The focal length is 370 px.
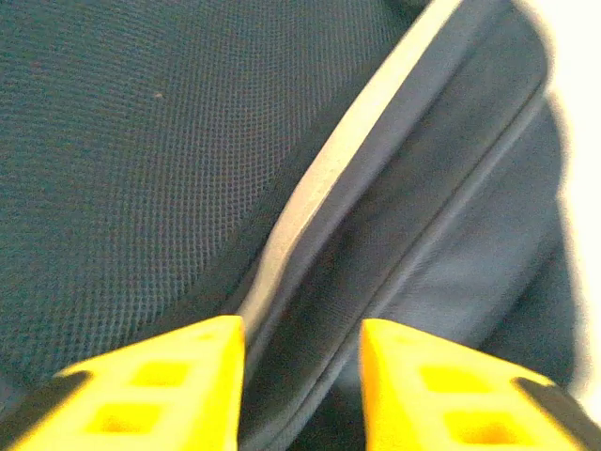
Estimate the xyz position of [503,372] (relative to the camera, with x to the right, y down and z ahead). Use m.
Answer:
(0.037, 0.027, 0.066)

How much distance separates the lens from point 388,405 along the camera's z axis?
2.86 inches

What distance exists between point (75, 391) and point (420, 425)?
55 mm

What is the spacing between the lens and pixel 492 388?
6.2 cm

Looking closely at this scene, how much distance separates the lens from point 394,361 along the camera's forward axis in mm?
70

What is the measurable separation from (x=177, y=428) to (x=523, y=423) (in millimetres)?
51

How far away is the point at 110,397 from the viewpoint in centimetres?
5.8

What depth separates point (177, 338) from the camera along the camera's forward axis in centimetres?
7.8

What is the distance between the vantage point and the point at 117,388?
0.061 m

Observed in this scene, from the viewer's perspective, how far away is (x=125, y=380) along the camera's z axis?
2.58 inches

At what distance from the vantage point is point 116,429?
61 mm

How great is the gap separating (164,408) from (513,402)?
0.180 ft

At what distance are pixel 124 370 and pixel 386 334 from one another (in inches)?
2.11

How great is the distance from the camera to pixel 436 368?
70 mm

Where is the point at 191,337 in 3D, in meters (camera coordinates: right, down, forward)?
(-0.023, 0.025, 0.079)

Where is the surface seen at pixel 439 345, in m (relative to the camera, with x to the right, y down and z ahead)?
(0.030, 0.025, 0.076)
